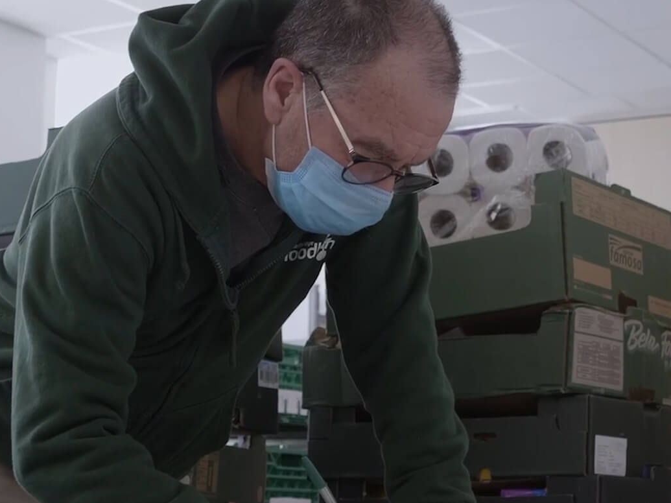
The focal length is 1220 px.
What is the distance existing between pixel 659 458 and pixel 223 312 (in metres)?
1.16

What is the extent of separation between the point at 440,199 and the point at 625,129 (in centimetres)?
532

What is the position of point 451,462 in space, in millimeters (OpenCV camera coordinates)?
(130, 237, 1371)

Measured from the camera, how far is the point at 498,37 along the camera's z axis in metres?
5.80

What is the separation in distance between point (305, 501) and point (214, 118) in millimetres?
1637

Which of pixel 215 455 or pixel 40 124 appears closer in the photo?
pixel 215 455

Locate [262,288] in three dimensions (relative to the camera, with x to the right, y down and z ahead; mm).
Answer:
(-78, 39, 1307)

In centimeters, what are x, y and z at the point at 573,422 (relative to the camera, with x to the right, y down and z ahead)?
(37, 27, 194)

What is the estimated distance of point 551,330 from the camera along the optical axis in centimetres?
196

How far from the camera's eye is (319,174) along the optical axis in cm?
122

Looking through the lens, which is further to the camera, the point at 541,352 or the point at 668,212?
the point at 668,212

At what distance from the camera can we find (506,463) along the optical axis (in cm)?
197

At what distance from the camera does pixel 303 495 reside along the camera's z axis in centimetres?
279

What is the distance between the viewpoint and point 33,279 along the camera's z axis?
1.07 metres

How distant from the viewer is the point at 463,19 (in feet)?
18.3

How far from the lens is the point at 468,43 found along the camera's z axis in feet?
19.3

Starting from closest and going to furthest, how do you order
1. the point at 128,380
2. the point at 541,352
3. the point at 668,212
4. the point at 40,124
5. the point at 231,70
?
the point at 128,380 < the point at 231,70 < the point at 541,352 < the point at 668,212 < the point at 40,124

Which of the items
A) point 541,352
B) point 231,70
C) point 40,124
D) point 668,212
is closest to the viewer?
point 231,70

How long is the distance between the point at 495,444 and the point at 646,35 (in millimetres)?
4189

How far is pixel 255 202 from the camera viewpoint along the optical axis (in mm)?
1300

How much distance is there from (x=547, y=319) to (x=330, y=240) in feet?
2.33

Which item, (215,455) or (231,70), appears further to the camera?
(215,455)

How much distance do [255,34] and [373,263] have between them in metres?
0.31
